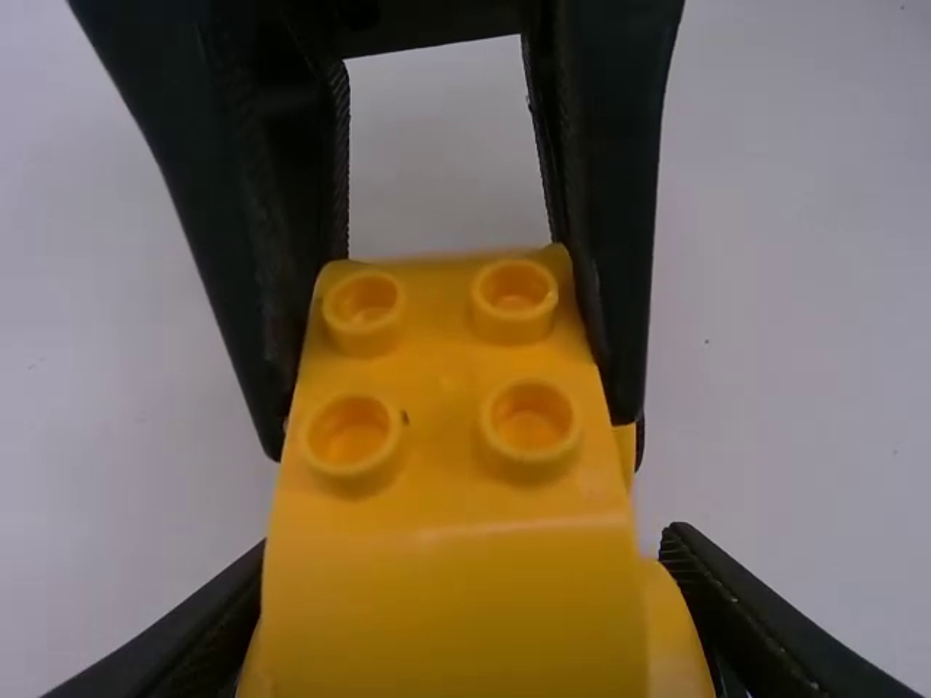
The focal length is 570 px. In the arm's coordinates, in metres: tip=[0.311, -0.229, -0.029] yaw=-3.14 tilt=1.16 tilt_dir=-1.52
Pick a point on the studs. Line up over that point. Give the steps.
Studs: at (527, 419)
Where the gripper would land: (480, 560)
Gap right in the picture ≈ 0.009 m
Gap up in the picture ≈ -0.002 m
Picture right, in the arm's axes = (cos(yaw), sin(yaw)) = (cos(-3.14), sin(-3.14)) = (-1.000, -0.002)
Picture up, in the arm's axes = (-sin(yaw), cos(yaw)) = (0.002, -1.000)
Move = gap right × picture right + gap up × picture up = 0.009 × (-1.000, -0.002) + (-0.002) × (0.002, -1.000) = (-0.009, 0.002) m
Goal = tip + move = (0.311, -0.229) + (-0.009, 0.002) = (0.302, -0.227) m
Distance to move = √((-0.009)² + 0.002²) = 0.009 m
Lined up already (within 0.02 m)? 0.009 < 0.02, so yes
